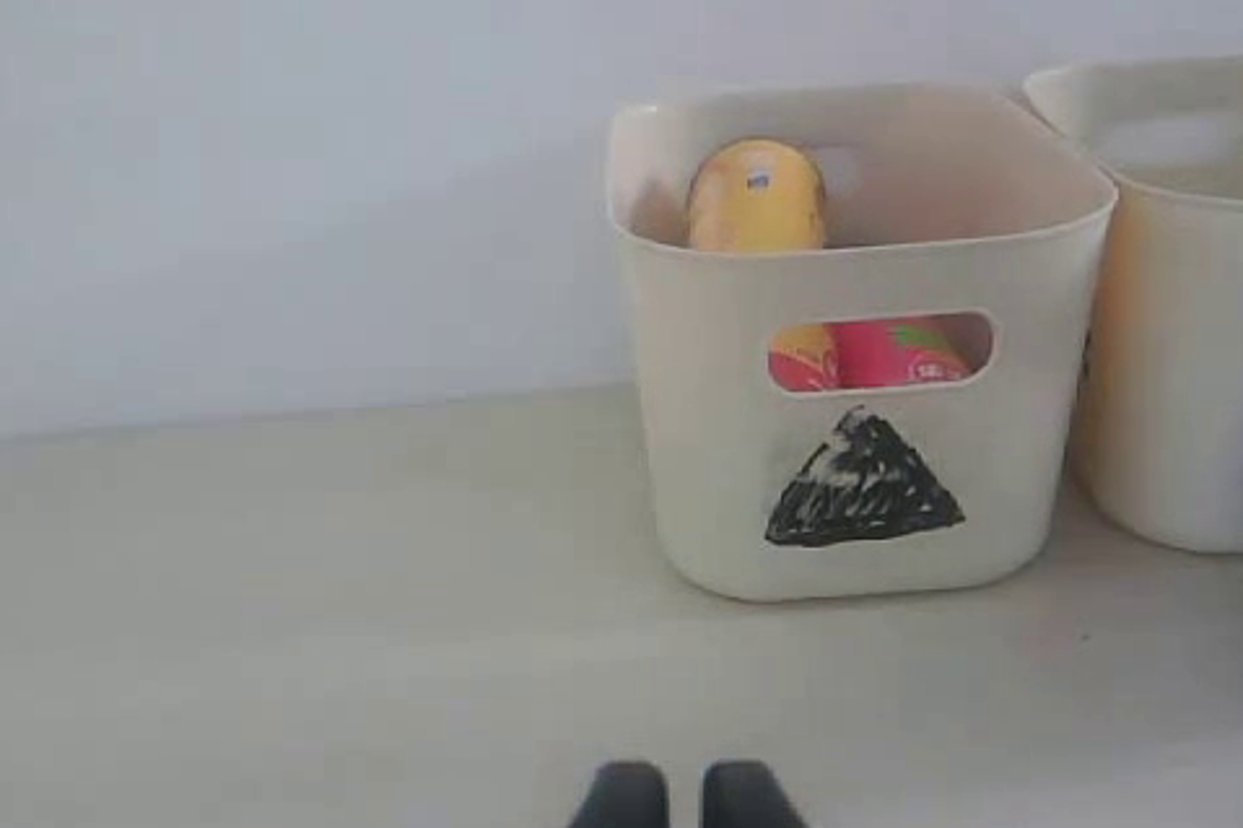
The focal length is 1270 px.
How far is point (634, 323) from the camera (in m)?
0.454
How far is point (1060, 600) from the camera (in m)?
0.495
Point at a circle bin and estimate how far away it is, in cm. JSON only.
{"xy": [966, 214], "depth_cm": 61.6}
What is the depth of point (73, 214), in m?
0.636
